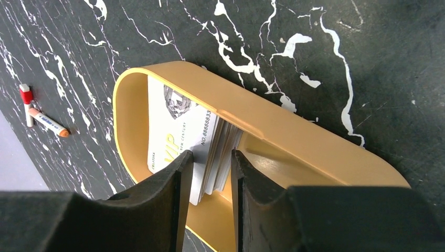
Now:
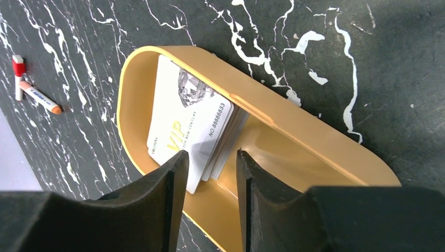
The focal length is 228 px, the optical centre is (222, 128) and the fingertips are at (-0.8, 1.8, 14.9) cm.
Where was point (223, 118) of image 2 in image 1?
[211, 126]
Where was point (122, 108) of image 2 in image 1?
[118, 129]
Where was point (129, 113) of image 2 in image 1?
[126, 132]
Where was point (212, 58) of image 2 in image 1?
[201, 71]
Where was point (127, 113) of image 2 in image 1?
[124, 132]
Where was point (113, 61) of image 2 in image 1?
[109, 81]
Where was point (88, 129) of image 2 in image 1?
[95, 149]
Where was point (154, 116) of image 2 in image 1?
[151, 131]
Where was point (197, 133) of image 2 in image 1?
[190, 143]
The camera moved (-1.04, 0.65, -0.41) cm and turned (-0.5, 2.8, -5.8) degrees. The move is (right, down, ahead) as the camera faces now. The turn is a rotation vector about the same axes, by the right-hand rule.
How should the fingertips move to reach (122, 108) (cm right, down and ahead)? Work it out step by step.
Same point in image 1: (118, 129)
Lens distortion: small
Corrected for the turn = (118, 129) rotated by (0.5, -2.8, 5.8) degrees = (105, 116)
Parallax in x = 105 - 122 = -17 px
Pixels from centre = 105 - 222 = -117 px
Depth = (focal length * move right - pixels from centre * move ahead) / parallax = (228 * (-1.04) - (-117) * (-0.41)) / (-17) = (-237.12 - 47.97) / (-17) = -285.09 / (-17) = 16.8 cm
Right of the camera: about -7.5 cm
Down from the camera: about -1.4 cm
From the fingertips = (right, down, depth) - fingertips = (-7.5, -1.4, 16.8) - (-0.8, 1.8, 14.9) = (-6.7, -3.2, 1.9) cm
Is that point where the fingertips would close? no
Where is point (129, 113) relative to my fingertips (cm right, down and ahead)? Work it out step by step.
Same point in image 1: (126, 132)
Lens distortion: small
Corrected for the turn = (126, 132) rotated by (0.5, -2.8, 5.8) degrees = (113, 120)
Parallax in x = 113 - 129 = -16 px
Pixels from centre = 113 - 222 = -109 px
Depth = (focal length * move right - pixels from centre * move ahead) / parallax = (228 * (-1.04) - (-109) * (-0.41)) / (-16) = (-237.12 - 44.69) / (-16) = -281.81 / (-16) = 17.6 cm
Right of the camera = (x - centre x) * depth / focal length = (129 - 222) * 17.6 / 228 = -7.2 cm
Down from the camera = (y - centre y) * depth / focal length = (113 - 128) * 17.6 / 228 = -1.2 cm
From the fingertips = (right, down, depth) - fingertips = (-7.2, -1.2, 17.6) - (-0.8, 1.8, 14.9) = (-6.4, -3.0, 2.7) cm
Is that point where the fingertips would close? no
